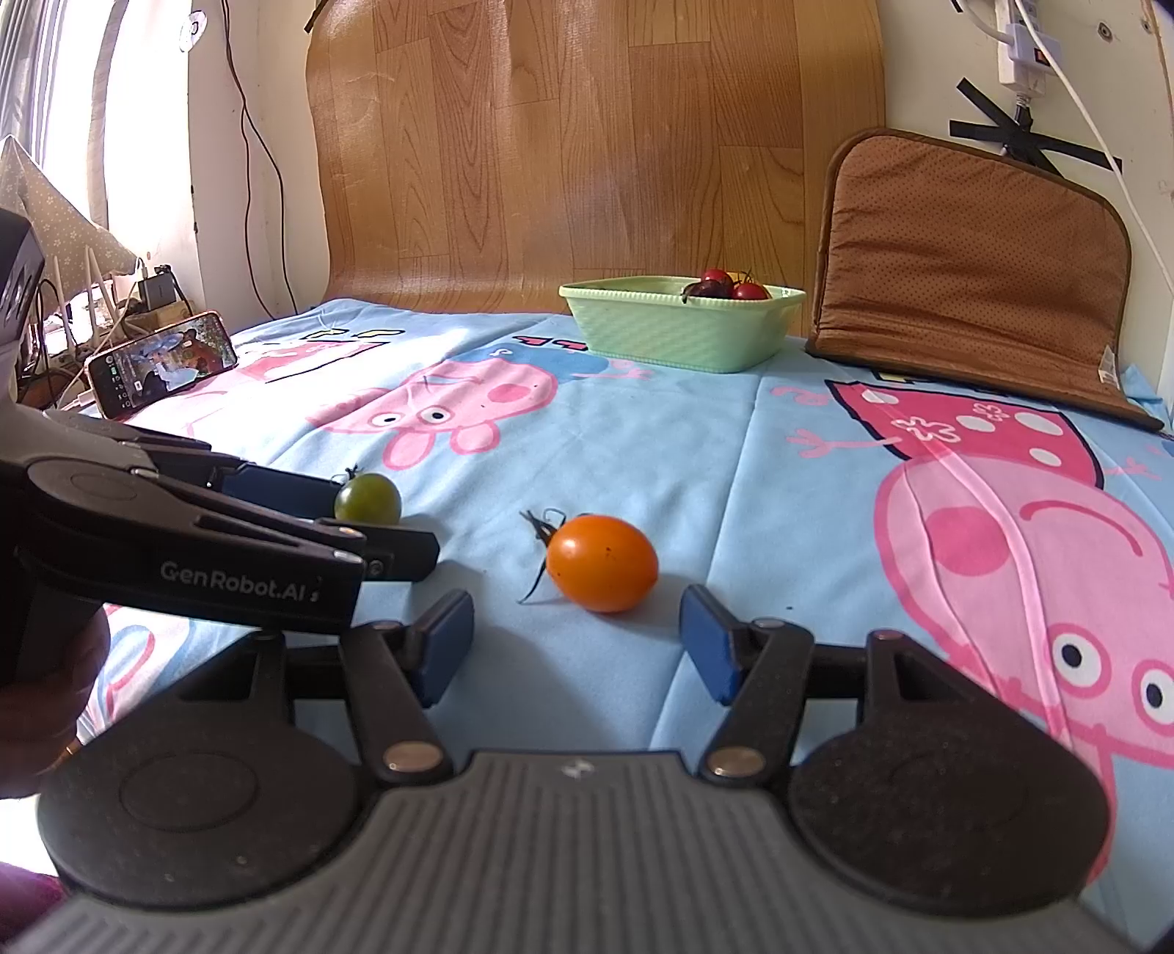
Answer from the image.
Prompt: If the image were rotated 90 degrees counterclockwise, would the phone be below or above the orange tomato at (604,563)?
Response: below

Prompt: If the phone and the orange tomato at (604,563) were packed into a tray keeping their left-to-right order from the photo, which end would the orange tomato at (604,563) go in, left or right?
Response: right

